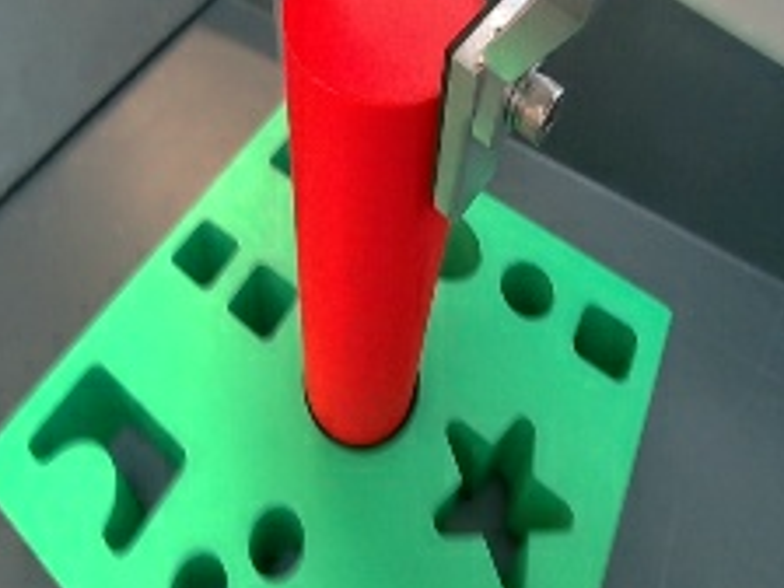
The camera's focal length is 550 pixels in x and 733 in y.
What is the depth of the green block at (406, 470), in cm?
23.0
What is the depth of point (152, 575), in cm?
20.7
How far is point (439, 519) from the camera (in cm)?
23.6
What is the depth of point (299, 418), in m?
0.239
